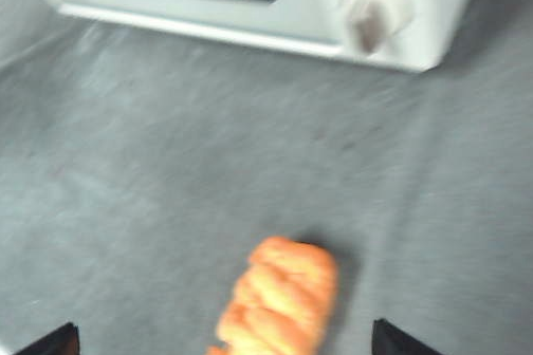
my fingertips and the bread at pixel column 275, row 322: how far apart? 15.8 centimetres
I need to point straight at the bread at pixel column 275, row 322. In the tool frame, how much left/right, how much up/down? right 2.8 centimetres, then down 8.2 centimetres
